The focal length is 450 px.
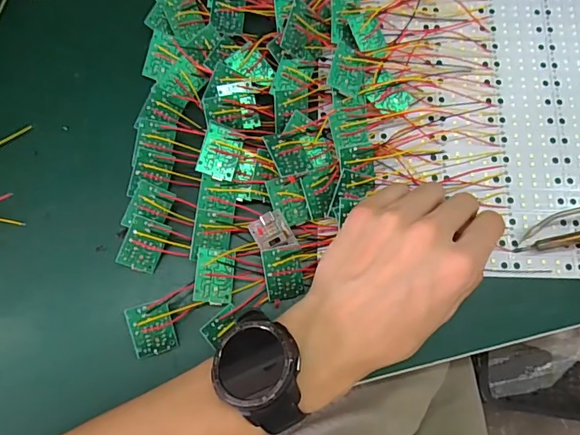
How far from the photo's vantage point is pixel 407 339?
251mm

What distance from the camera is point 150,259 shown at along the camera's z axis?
313 millimetres

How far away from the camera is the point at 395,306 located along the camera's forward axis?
0.247 meters

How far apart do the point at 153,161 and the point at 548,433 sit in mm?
1054

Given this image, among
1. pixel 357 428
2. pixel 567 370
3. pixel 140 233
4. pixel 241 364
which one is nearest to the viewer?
pixel 241 364

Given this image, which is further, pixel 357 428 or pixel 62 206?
pixel 357 428

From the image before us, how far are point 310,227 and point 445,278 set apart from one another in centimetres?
11.0

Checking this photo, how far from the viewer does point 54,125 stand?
0.341 m

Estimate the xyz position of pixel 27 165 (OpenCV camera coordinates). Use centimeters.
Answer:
(-19.5, -3.8, 33.5)

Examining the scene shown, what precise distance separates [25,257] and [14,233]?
0.020m

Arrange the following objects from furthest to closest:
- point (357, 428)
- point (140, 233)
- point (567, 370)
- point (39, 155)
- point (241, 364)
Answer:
point (567, 370), point (357, 428), point (39, 155), point (140, 233), point (241, 364)

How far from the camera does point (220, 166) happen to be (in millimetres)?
310

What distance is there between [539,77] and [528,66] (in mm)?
12

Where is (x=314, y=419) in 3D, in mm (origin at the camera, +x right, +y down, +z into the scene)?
(22, 184, 417)

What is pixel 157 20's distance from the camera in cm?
34.4

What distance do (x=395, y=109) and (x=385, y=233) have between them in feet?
0.402

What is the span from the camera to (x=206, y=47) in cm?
34.2

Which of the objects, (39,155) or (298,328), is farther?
(39,155)

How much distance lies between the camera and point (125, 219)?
1.026ft

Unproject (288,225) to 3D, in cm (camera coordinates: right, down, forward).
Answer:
(-0.1, 0.5, 31.5)

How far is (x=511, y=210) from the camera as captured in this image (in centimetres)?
33.1

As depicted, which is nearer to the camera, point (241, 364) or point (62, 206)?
point (241, 364)

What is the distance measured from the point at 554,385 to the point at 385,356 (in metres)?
0.947
